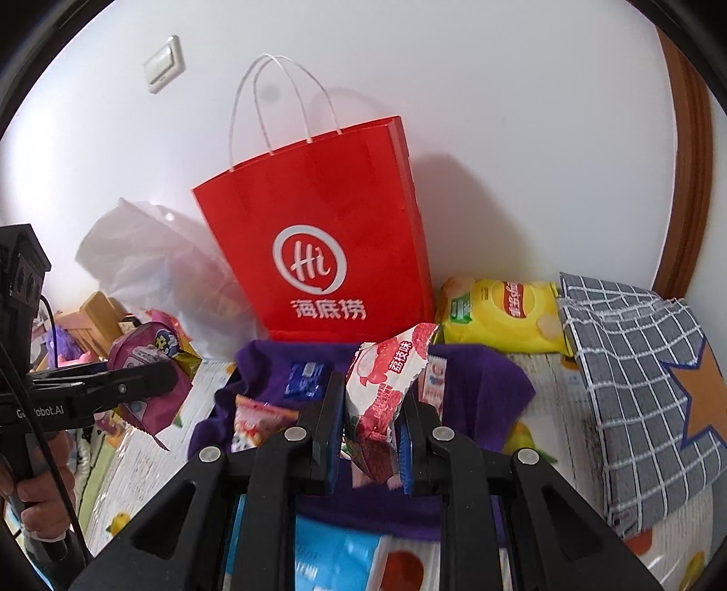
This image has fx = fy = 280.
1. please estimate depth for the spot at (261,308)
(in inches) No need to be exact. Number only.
14
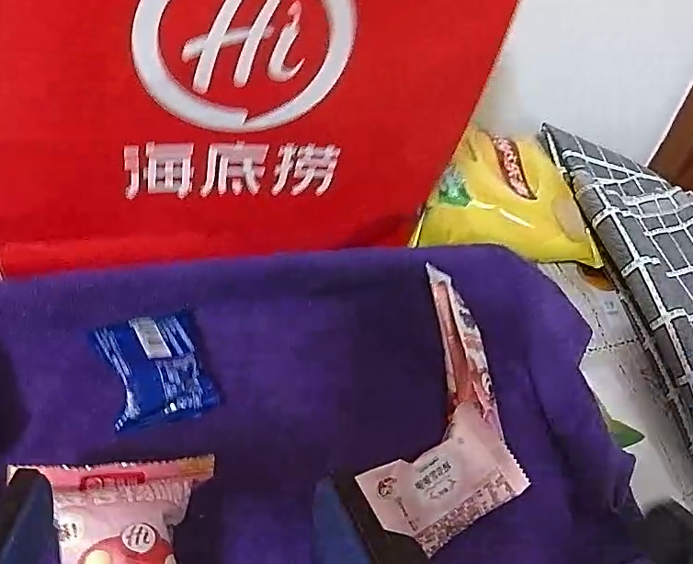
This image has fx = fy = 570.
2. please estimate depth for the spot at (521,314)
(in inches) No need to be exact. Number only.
13
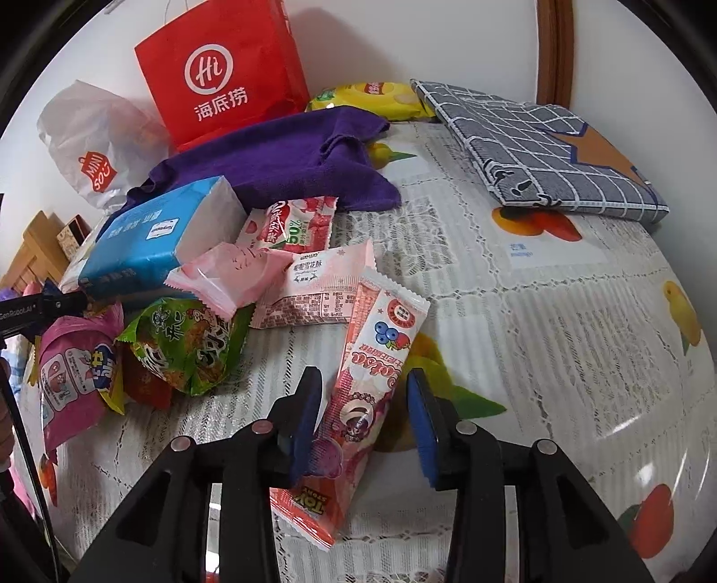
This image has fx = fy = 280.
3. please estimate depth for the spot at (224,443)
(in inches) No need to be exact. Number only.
3
